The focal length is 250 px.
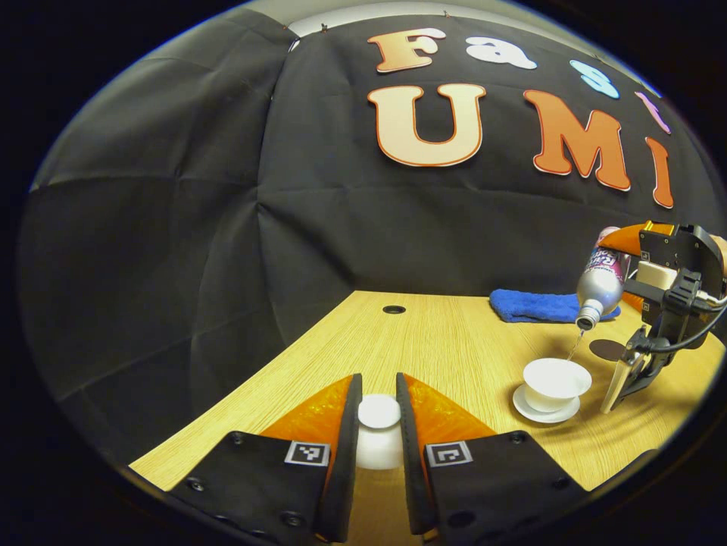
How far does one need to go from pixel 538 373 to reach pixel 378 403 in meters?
0.20

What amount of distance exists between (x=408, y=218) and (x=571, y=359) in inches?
20.74

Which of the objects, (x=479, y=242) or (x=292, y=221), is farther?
(x=292, y=221)

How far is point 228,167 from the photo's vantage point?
18.68 inches

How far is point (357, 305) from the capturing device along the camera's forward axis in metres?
0.61

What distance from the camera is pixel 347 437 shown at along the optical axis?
0.08m

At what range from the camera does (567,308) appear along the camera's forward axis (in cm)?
42.2

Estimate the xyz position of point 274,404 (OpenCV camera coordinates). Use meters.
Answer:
(-0.103, 0.167, 0.224)

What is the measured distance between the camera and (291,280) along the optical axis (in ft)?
2.30

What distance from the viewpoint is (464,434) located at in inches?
2.78

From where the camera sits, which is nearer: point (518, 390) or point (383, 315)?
point (518, 390)

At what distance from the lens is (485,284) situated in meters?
0.62

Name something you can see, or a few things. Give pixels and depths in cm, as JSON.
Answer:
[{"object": "teacup", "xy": [556, 377], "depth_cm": 16.7}, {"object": "lid", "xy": [379, 413], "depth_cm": 9.9}]

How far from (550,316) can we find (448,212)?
1.270 feet

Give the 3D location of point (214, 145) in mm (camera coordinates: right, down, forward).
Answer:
(-349, -338, 409)

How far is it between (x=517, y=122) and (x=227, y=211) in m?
0.78

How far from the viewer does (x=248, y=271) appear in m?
0.60

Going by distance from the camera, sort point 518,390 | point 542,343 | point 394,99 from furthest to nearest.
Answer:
1. point 394,99
2. point 542,343
3. point 518,390
